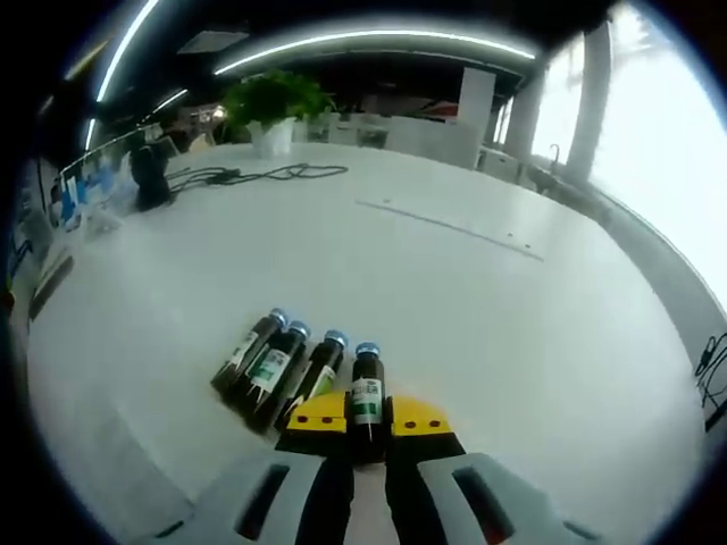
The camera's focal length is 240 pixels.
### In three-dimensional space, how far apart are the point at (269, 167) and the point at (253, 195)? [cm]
~23.2 cm

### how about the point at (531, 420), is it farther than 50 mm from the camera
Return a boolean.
true

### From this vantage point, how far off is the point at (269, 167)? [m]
That's 0.532 m.

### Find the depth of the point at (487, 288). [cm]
About 21.5 cm from the camera.

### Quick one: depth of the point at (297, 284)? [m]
0.196 m, roughly.

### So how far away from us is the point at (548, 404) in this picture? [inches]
I'd say 4.6 in.

